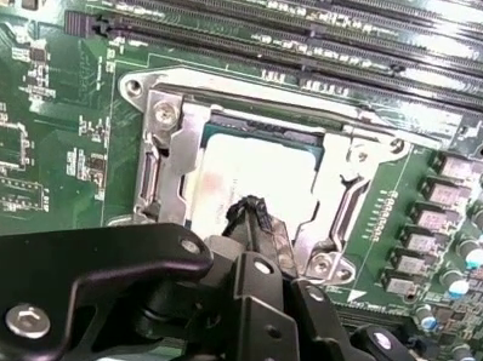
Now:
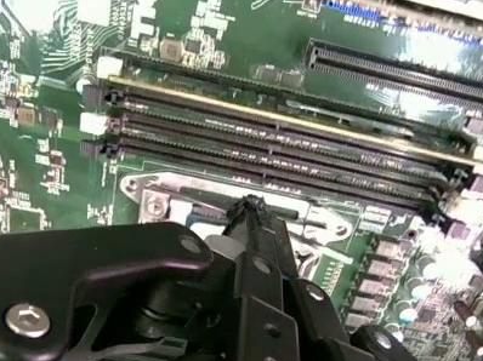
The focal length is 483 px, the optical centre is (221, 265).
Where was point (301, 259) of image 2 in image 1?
[347, 186]
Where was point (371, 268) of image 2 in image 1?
[435, 195]
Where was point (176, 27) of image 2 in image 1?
out of view
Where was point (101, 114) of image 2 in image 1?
out of view
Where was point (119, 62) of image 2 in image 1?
out of view
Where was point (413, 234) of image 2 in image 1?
out of view
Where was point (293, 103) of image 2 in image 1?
out of view
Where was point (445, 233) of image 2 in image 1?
out of view
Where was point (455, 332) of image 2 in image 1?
out of view
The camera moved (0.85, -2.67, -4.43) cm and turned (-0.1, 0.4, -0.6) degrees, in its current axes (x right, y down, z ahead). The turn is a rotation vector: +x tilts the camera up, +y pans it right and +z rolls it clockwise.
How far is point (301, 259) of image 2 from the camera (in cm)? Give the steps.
Same point in image 1: (347, 186)
Lens distortion: small
With the camera's turn undone = (347, 186) rotated by (0.1, -0.4, 0.6) degrees = (344, 187)
Disparity in y = 187 - 259 = -72 px
Pixels from centre = 187 - 265 = -78 px
Depth = (focal length × move down - pixels from centre × move ahead) / disparity = (483 × (-2.67) - (-78) × (-4.43)) / (-72) = (-1289.61 - 345.54) / (-72) = -1635.15 / (-72) = 22.7 cm
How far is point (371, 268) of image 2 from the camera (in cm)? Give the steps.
Same point in image 1: (435, 195)
Lens distortion: small
With the camera's turn undone = (435, 195) rotated by (0.1, -0.4, 0.6) degrees = (432, 197)
Disparity in y = 197 - 268 = -71 px
Pixels from centre = 197 - 265 = -68 px
Depth = (focal length × move down - pixels from centre × move ahead) / disparity = (483 × (-2.67) - (-68) × (-4.43)) / (-71) = (-1289.61 - 301.24) / (-71) = -1590.85 / (-71) = 22.4 cm
